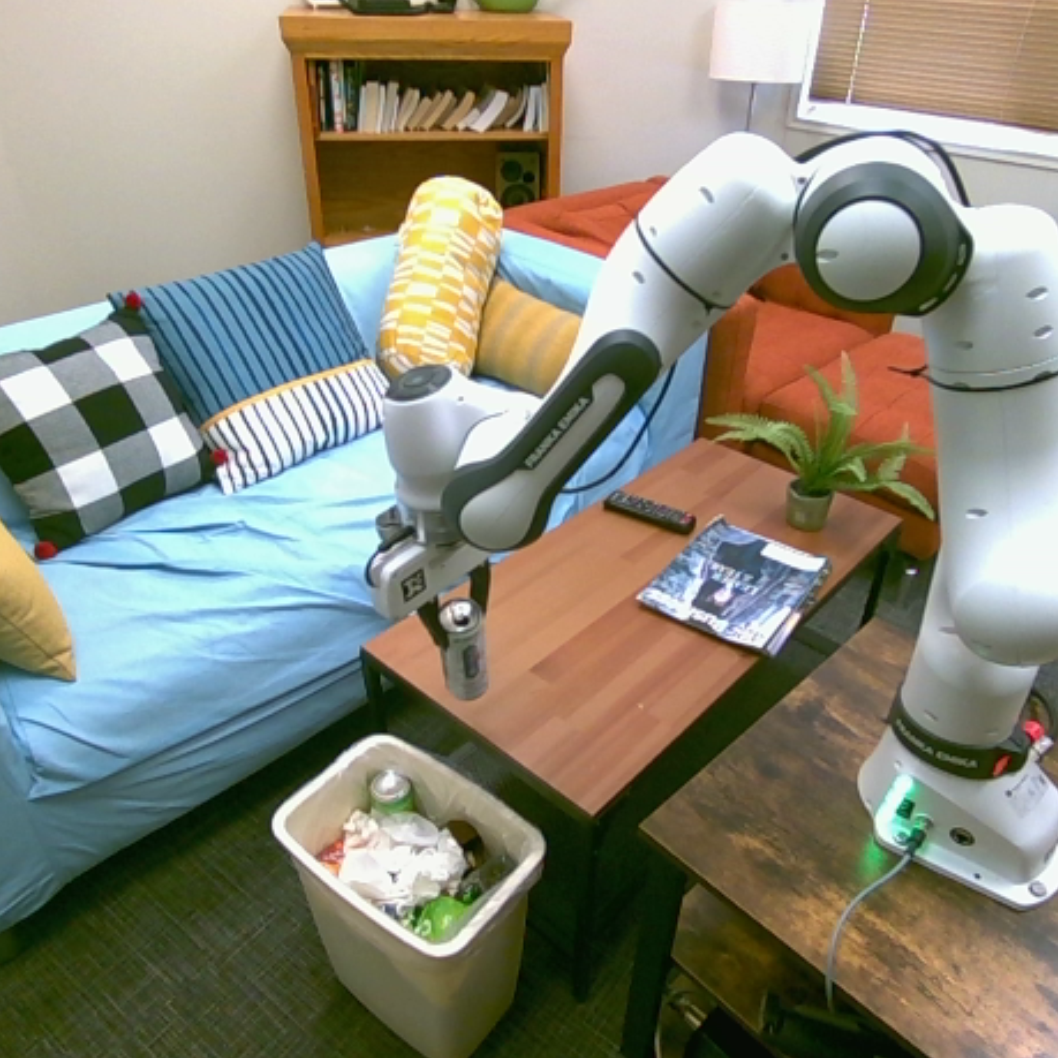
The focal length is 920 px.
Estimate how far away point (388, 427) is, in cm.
88.9
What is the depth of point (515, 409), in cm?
89.1
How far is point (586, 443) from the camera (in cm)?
79.2
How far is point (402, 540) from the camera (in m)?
0.959
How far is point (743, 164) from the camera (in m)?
0.692
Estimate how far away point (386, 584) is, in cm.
95.3
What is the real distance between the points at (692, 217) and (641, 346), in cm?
10.5
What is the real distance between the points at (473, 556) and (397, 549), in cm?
10.7
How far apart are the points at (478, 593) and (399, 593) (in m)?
0.138
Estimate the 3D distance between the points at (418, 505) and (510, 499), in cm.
15.5
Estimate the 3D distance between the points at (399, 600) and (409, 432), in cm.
19.5
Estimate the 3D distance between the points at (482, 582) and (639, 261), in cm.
46.1
